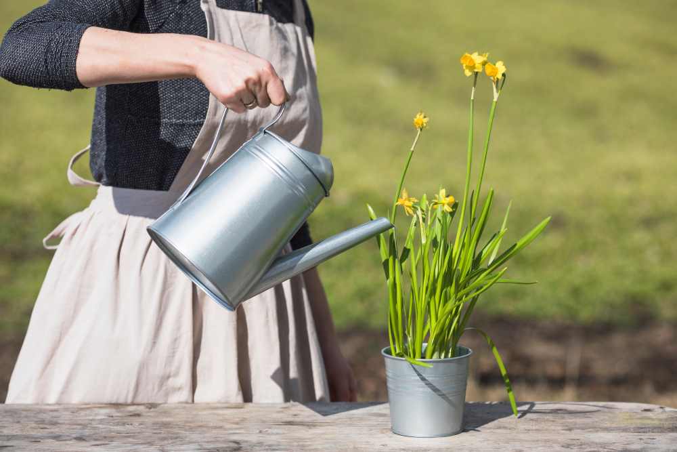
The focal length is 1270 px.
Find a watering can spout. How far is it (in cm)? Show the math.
Pixel: (317, 254)
Opposite edges: (244, 297), (386, 220)
Size in pixels = √((386 - 244)² + (297 - 220)²) = 162 px
Real size ≈ 19.5 cm
Distance = focal length · real size / size in pixels = 1270 · 19.5 / 162 = 152.9 cm
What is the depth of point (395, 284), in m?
1.641
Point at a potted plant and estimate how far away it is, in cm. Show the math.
Pixel: (443, 285)
Opposite edges: (418, 434), (478, 55)
Size in pixels = √((478 - 418)² + (434 - 55)²) = 384 px
Real size ≈ 48.7 cm
Distance = focal length · real size / size in pixels = 1270 · 48.7 / 384 = 161.1 cm
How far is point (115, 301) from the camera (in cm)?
176.8
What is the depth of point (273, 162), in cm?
147.7
